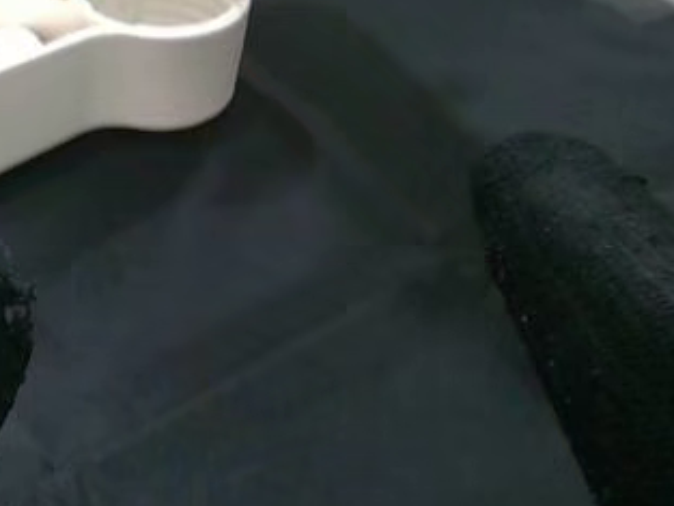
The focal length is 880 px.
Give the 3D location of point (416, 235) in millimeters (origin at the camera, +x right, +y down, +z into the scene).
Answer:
(20, -4, 235)

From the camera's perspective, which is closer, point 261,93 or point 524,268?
point 524,268

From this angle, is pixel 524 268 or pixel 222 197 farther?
pixel 222 197

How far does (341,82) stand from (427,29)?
0.054 m

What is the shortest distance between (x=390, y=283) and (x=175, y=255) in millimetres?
54

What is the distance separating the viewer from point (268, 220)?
0.751ft

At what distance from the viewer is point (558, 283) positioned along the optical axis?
0.085 m

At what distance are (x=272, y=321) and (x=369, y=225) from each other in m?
0.043

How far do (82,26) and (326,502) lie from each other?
0.456 ft

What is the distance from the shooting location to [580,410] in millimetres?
85

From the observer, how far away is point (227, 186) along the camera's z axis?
0.235 metres

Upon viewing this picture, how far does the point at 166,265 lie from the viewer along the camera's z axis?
212mm

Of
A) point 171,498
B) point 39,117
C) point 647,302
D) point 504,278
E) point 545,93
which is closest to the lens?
point 647,302

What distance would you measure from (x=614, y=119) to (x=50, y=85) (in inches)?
7.11

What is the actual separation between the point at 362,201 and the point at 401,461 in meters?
0.078

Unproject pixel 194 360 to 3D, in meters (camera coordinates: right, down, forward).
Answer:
(-0.032, 0.024, 0.195)

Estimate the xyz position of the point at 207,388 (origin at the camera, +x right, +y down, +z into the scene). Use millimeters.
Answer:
(-28, 30, 191)

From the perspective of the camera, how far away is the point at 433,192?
9.82 inches

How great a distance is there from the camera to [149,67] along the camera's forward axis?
0.771 ft

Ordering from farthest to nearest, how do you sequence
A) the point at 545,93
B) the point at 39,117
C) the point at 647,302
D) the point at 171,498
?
the point at 545,93, the point at 39,117, the point at 171,498, the point at 647,302

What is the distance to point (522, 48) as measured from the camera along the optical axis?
0.322 metres

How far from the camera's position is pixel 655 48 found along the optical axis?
339mm

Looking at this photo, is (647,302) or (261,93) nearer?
(647,302)
